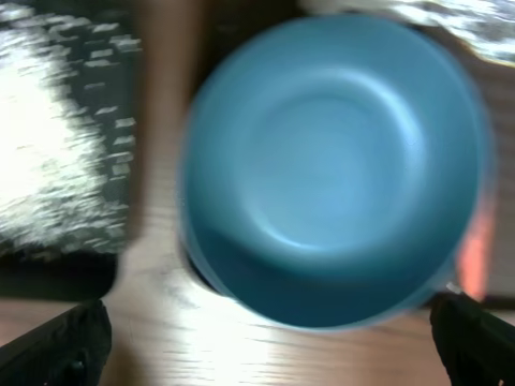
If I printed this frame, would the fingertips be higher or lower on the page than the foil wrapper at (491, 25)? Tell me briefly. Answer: The fingertips are lower in the frame.
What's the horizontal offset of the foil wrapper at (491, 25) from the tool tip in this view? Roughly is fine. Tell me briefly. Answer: It's 15 cm right.
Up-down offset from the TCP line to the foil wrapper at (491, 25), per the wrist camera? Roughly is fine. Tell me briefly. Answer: Just 7 cm up.
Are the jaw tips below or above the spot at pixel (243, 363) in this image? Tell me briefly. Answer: The jaw tips appear above the spot at pixel (243, 363) in the image.
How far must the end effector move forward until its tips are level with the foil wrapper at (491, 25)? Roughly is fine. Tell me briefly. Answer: Still 18 cm.
